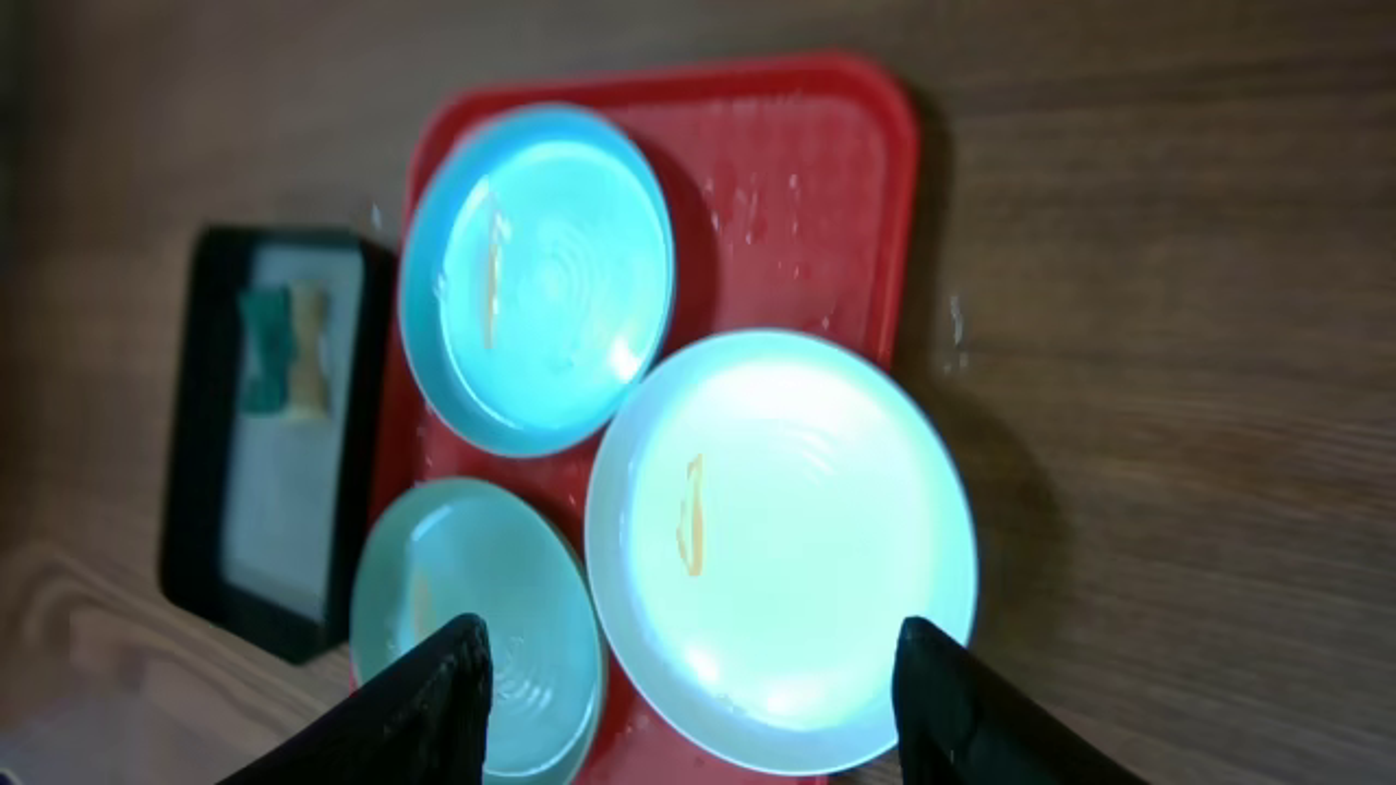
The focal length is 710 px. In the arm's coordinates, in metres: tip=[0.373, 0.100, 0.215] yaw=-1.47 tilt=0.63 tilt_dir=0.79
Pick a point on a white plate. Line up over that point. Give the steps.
White plate: pixel (779, 524)
Where the gripper would land: (909, 499)
Error right in the picture ≈ -0.059 m
Error up in the picture ≈ -0.016 m
Picture right, in the arm's axes = (cos(yaw), sin(yaw)) = (cos(-1.47), sin(-1.47)) = (0.101, -0.995)
Picture up, in the arm's axes = (-sin(yaw), cos(yaw)) = (0.995, 0.101)
Move = error right · picture right + error up · picture up = -0.059 · (0.101, -0.995) + (-0.016) · (0.995, 0.101) = (-0.022, 0.057) m
Target = tip + move = (0.373, 0.100) + (-0.022, 0.057) = (0.351, 0.157) m
Length of the move = √((-0.022)² + 0.057²) = 0.061 m
Lined up before moving (within 0.02 m)? 0.061 ≥ 0.02, so no
